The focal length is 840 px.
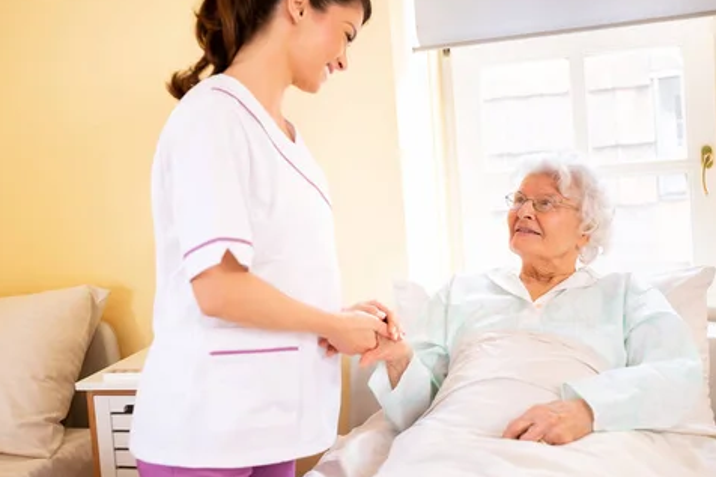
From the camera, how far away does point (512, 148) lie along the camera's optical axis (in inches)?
103

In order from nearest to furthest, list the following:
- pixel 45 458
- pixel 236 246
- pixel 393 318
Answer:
pixel 236 246 → pixel 393 318 → pixel 45 458

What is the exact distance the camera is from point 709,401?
6.22ft

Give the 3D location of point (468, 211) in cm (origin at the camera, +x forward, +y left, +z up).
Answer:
(265, -35, 9)

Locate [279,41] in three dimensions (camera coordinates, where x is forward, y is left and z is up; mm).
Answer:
(1293, 122, 305)

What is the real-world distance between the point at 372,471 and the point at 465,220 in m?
1.15

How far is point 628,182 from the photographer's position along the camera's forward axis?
2.52 meters

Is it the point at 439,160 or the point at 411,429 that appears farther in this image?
the point at 439,160

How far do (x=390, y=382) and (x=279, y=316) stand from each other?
2.26 ft

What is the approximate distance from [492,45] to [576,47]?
251 mm

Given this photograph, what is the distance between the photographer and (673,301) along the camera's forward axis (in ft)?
6.48

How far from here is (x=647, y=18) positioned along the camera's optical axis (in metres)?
2.22

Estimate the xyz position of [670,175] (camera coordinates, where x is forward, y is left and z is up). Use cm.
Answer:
(248, -92, 19)

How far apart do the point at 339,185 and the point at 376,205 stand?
12cm

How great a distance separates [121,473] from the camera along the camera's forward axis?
2.10 meters

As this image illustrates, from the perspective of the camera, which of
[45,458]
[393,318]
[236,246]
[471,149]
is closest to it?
[236,246]

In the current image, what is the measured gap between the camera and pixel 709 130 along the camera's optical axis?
95.7 inches

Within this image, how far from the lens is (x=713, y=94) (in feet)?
7.93

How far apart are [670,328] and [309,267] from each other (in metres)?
0.86

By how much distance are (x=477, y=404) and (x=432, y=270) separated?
915 millimetres

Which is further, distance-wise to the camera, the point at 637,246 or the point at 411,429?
the point at 637,246

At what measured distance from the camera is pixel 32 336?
2325mm

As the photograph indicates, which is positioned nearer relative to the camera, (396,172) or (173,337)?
(173,337)
